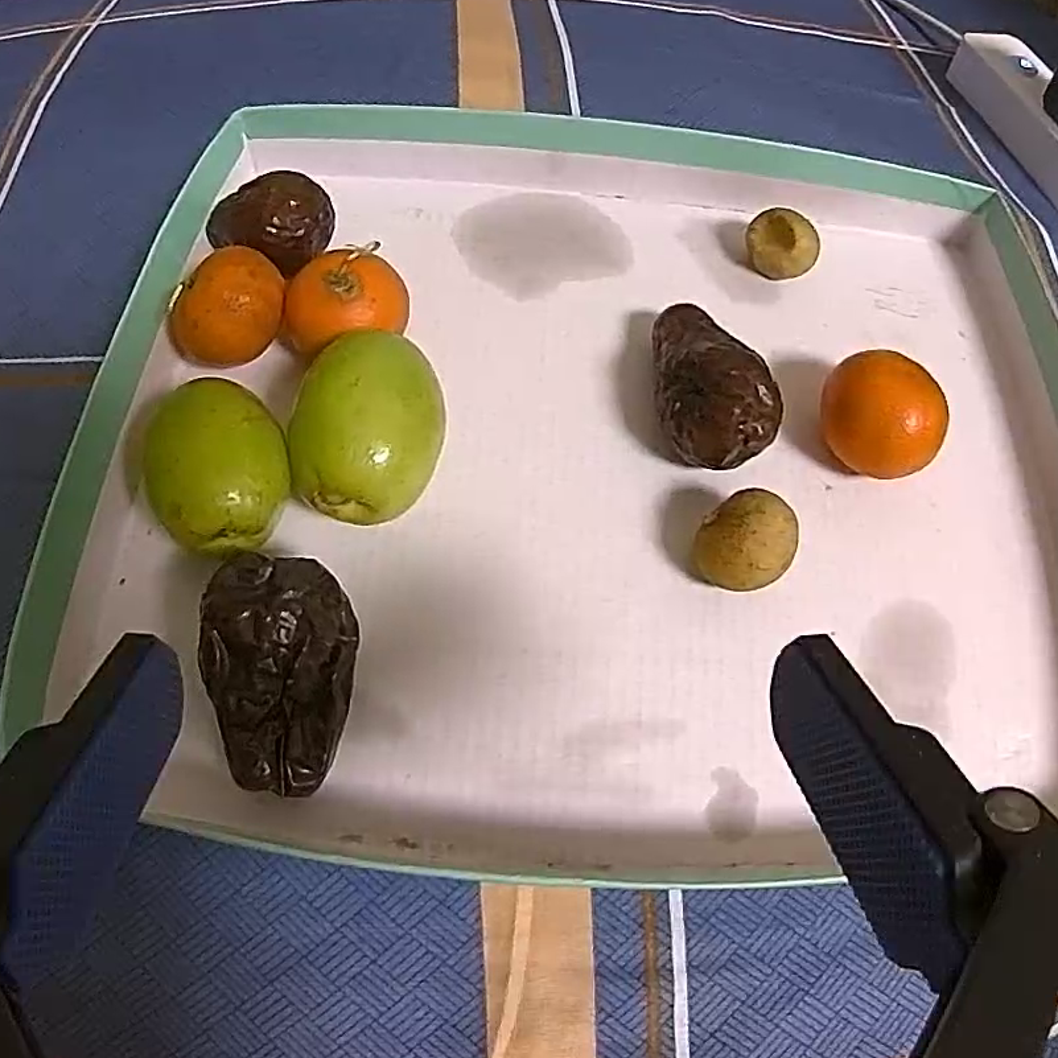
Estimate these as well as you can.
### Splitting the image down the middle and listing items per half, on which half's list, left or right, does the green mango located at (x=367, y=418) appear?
left

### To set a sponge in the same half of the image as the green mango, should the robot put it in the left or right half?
left

